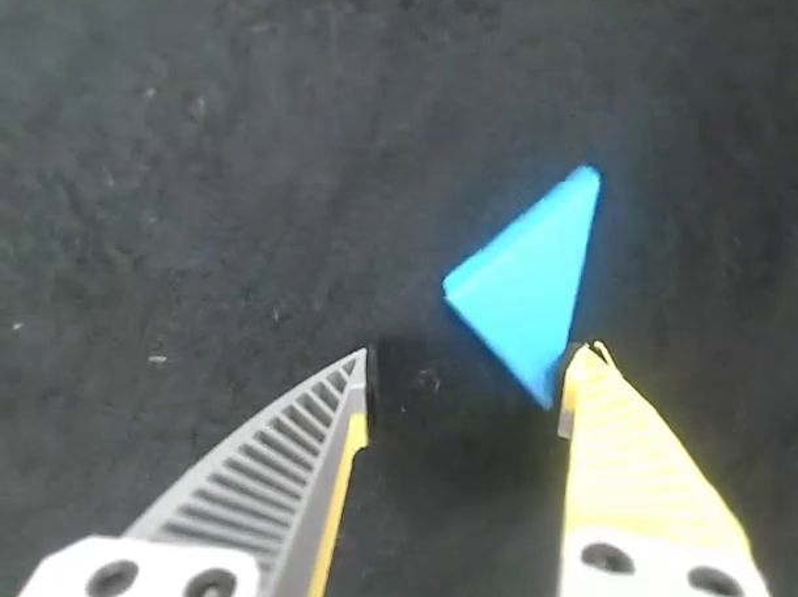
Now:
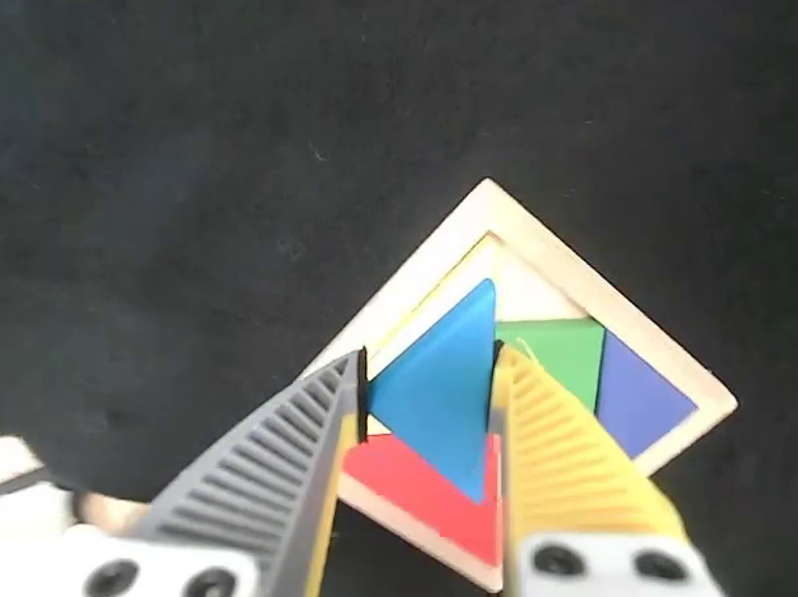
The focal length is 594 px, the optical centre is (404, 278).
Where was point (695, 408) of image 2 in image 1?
out of view
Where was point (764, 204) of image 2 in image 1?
out of view
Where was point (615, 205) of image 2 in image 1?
out of view
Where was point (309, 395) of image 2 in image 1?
on the gripper
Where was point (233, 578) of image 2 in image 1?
on the gripper
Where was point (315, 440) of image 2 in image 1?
on the gripper
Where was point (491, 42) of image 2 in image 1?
out of view
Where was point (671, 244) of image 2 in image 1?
out of view
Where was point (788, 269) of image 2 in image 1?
out of view
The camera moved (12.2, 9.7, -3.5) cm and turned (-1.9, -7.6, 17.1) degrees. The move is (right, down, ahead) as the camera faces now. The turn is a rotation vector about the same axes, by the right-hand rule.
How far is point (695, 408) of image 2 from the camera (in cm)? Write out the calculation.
In image 1: out of view, so can't triangulate
Depth ≈ 20.2 cm
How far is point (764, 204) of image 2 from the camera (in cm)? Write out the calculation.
In image 1: out of view, so can't triangulate
Depth ≈ 18.1 cm
